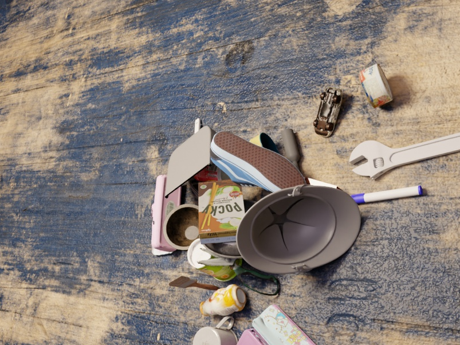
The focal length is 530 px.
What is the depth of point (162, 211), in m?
1.357
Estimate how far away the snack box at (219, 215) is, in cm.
118.4
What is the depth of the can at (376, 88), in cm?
112.0
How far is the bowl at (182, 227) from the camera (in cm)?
133.1
